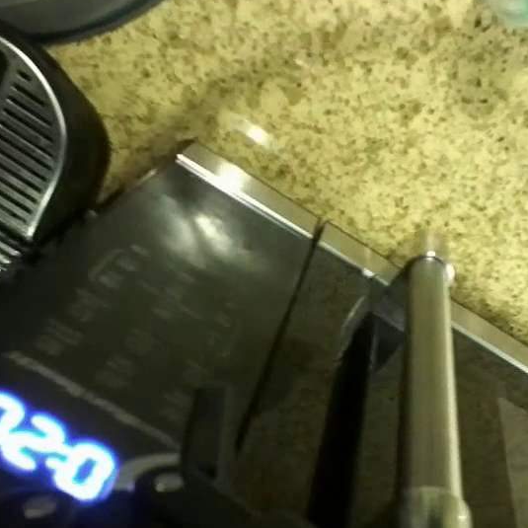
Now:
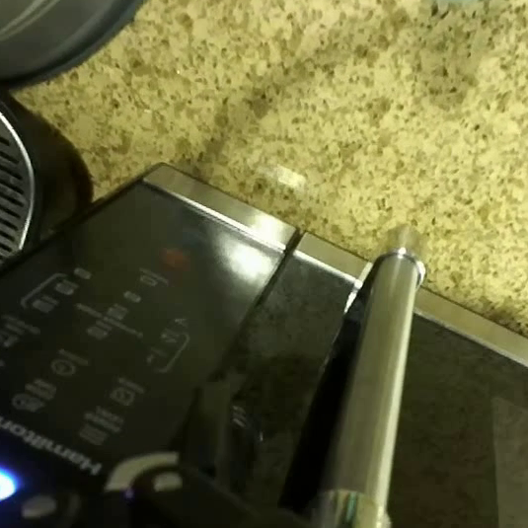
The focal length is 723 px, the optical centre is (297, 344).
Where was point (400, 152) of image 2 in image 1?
[424, 154]
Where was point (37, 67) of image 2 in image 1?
[71, 28]
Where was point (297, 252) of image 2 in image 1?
[321, 242]
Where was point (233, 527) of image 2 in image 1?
on the gripper
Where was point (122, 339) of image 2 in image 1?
[184, 320]
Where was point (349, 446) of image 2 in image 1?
[421, 444]
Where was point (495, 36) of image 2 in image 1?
out of view
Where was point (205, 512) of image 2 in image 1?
on the gripper
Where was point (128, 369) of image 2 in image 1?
[193, 351]
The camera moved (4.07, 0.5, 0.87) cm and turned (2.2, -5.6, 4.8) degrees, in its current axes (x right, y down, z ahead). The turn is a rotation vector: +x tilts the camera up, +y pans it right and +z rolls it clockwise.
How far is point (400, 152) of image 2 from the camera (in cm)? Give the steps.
In image 1: (424, 154)
Lens distortion: small
Corrected for the turn = (424, 154) rotated by (-2.2, 5.6, -4.8) degrees = (481, 167)
Parallax in x = 481 - 400 = 81 px
Pixels from centre = 481 - 297 = 184 px
Depth = (focal length * move right - pixels from centre * move ahead) / parallax = (723 * 4.07 - 184 * 0.87) / 81 = (2942.61 - 160.08) / 81 = 2782.53 / 81 = 34.4 cm
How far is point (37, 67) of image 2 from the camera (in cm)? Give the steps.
In image 1: (71, 28)
Lens distortion: small
Corrected for the turn = (71, 28) rotated by (-2.2, 5.6, -4.8) degrees = (126, 85)
Parallax in x = 126 - 37 = 89 px
Pixels from centre = 126 - 297 = -171 px
Depth = (focal length * move right - pixels from centre * move ahead) / parallax = (723 * 4.07 - (-171) * 0.87) / 89 = (2942.61 - (-148.77)) / 89 = 3091.38 / 89 = 34.7 cm
